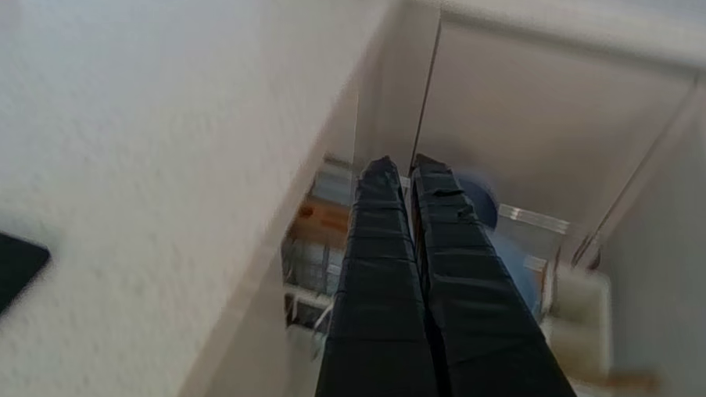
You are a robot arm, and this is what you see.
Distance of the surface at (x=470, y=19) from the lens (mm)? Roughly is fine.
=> Around 605 mm.
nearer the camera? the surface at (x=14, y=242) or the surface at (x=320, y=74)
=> The surface at (x=14, y=242).
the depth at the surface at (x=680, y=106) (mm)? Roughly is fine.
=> Around 611 mm.
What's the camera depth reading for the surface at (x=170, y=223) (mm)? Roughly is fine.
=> Around 256 mm.
